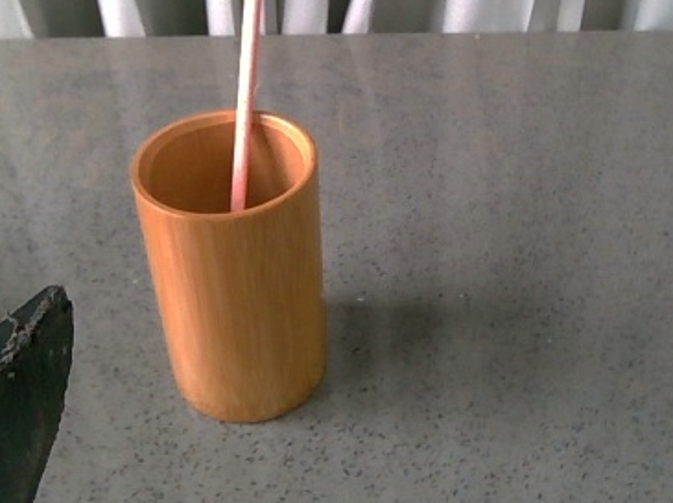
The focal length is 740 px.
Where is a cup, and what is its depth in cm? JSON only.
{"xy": [235, 275], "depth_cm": 30.1}
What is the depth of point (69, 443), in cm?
34.9
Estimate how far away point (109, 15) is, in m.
0.711
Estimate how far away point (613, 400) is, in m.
0.362
